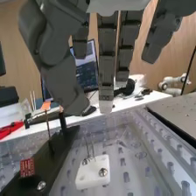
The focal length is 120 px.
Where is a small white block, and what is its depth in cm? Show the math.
Position in the image: (91, 174)
Edges: (76, 175), (109, 168)
Span in pixels = sqrt((109 - 76)^2 + (175 - 168)^2) = 34 px
Physical span ≈ 4.0 cm
Depth = focal length * physical span / span in pixels = 120 * 4.0 / 34 = 14.1 cm
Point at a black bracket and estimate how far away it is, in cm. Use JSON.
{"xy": [57, 150], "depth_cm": 21.2}
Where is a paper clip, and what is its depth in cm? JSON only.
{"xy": [93, 150], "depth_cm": 20.2}
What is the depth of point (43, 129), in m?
0.69
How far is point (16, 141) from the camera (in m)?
0.36
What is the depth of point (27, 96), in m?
2.87
